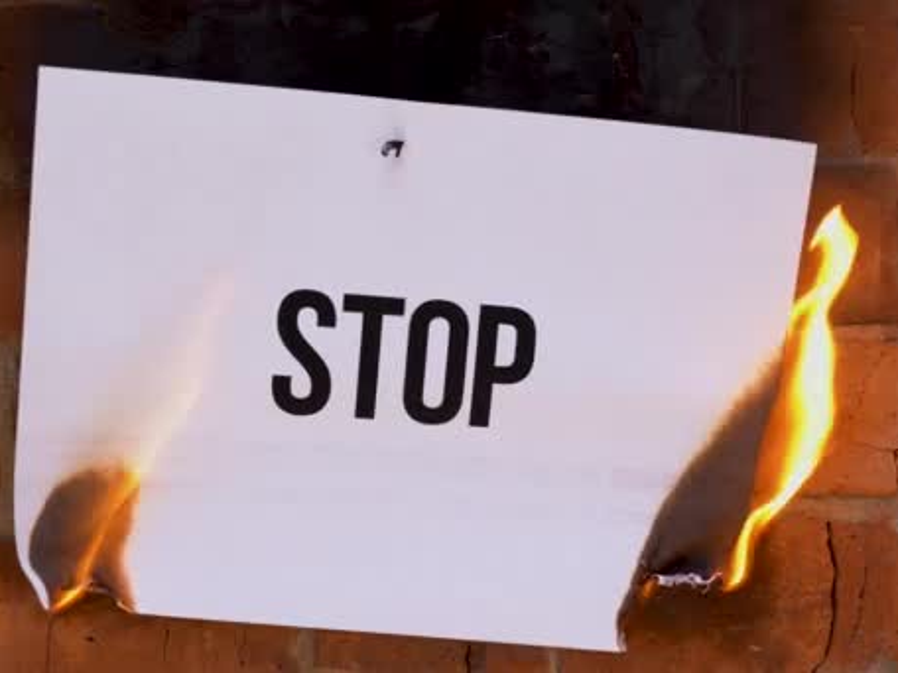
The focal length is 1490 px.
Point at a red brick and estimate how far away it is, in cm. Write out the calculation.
Pixel: (877, 244)
Edges: (851, 168), (885, 321)
Size in the image = sqrt((885 - 851)^2 + (321 - 168)^2) = 157 px
Physical size: about 6.2 cm
Depth = focal length * physical size / size in the image = 1490 * 6.2 / 157 = 58.8 cm
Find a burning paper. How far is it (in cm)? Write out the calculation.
Pixel: (381, 353)
Edges: (26, 376), (782, 329)
Size in the image = sqrt((782 - 26)^2 + (376 - 329)^2) = 757 px
Physical size: about 29.1 cm
Depth = focal length * physical size / size in the image = 1490 * 29.1 / 757 = 57.3 cm
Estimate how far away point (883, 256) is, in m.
0.585
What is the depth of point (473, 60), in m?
0.570
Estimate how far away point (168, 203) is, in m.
0.565
